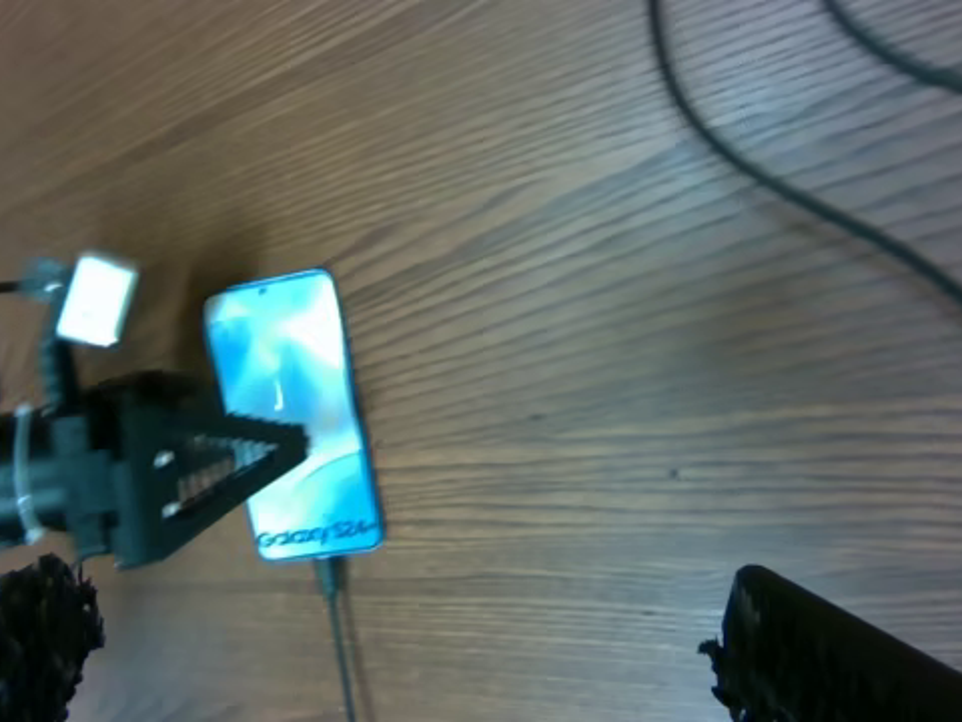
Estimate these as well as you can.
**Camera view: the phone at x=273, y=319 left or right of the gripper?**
left

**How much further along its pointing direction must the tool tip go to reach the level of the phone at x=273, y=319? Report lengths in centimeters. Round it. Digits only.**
27

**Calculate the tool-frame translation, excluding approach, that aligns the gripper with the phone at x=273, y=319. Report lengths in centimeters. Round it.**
left: 8, then down: 6

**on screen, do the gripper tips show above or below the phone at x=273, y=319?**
below

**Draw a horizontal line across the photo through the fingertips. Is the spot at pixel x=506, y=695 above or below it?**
below

